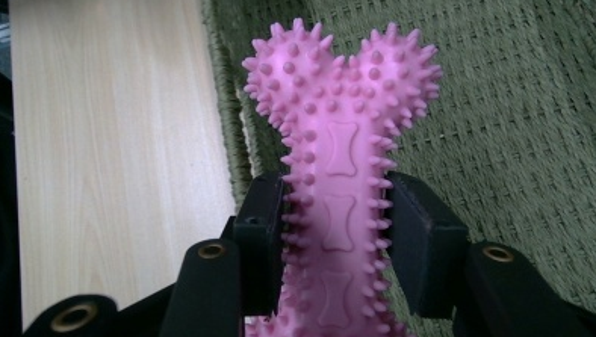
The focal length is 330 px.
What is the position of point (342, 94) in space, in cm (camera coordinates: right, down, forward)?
(1.1, -1.8, 8.0)

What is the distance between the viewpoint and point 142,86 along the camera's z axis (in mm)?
307

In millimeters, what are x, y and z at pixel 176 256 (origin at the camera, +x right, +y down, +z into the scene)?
(-99, 71, 267)

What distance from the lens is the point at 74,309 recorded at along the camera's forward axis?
0.053 meters

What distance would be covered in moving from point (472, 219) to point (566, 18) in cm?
17.8

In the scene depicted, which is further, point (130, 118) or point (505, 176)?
point (130, 118)

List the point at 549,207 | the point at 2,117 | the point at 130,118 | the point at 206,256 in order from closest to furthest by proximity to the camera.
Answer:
the point at 206,256 < the point at 549,207 < the point at 130,118 < the point at 2,117

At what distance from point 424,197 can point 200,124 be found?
244mm

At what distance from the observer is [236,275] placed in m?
0.059

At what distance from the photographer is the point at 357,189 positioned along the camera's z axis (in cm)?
7.7

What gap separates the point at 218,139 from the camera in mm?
283

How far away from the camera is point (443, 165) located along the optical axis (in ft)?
0.803

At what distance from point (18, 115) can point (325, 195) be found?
37.6 cm

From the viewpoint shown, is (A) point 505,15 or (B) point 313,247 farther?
(A) point 505,15

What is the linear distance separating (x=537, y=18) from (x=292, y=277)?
300mm

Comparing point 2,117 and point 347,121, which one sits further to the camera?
point 2,117

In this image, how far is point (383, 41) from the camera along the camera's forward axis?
0.081m

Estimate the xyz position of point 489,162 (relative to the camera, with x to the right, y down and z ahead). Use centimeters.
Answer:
(14.1, -0.4, 24.0)

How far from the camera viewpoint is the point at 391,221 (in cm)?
8.5

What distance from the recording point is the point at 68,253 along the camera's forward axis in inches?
11.16

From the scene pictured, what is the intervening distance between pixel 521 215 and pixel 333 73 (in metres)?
0.218

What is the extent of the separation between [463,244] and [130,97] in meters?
0.317

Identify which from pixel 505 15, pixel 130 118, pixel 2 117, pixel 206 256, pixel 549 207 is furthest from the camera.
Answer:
pixel 2 117
